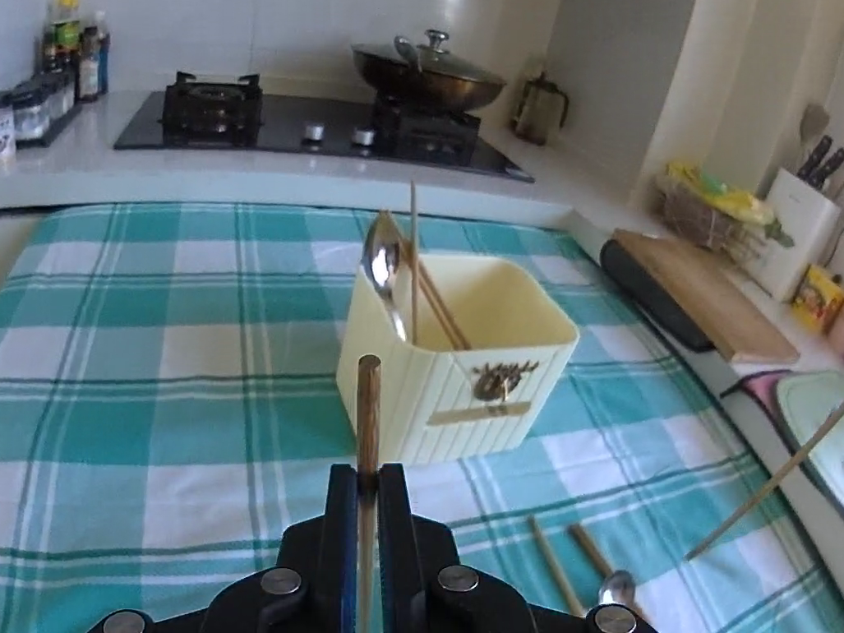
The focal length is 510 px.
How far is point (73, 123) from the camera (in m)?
0.783
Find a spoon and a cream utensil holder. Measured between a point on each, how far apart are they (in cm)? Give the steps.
Spoon: pixel (381, 252), depth ≈ 39.7 cm
Cream utensil holder: pixel (445, 404), depth ≈ 36.6 cm
Difference across the image ≈ 12.5 cm
Depth difference = 39.7 - 36.6 = 3.1 cm
Total distance = sqrt(difference across the image^2 + depth difference^2) = sqrt(12.5^2 + 3.1^2) = 12.9 cm
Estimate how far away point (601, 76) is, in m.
0.993
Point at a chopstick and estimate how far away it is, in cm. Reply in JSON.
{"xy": [546, 550], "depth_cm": 36.1}
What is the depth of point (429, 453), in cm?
40.4
